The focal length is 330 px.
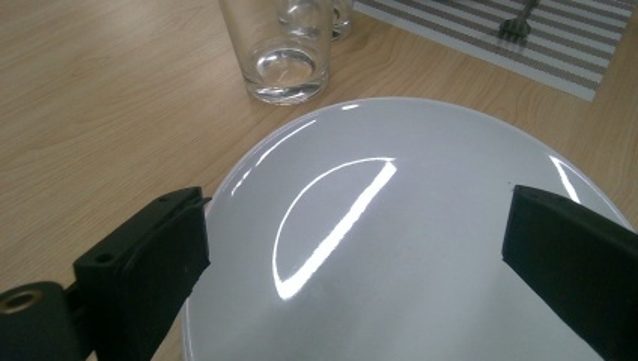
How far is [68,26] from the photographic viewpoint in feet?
0.957

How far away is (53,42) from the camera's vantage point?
27.8 centimetres

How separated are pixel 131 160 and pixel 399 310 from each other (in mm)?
181

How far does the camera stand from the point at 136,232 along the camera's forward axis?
2.59 inches

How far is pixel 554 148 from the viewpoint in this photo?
0.685ft

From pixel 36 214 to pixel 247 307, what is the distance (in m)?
0.142

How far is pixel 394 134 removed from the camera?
0.196 meters

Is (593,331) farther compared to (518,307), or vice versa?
(518,307)

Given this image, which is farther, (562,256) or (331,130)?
(331,130)

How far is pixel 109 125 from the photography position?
0.733 ft

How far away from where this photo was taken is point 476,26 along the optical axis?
0.940ft

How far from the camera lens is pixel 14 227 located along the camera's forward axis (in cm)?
18.0

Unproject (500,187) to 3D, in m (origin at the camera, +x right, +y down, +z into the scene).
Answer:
(0.099, 0.004, 0.178)

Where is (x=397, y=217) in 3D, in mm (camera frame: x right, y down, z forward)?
(41, 19, 173)

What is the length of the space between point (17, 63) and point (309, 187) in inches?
10.61

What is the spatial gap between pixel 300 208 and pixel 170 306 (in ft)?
0.345
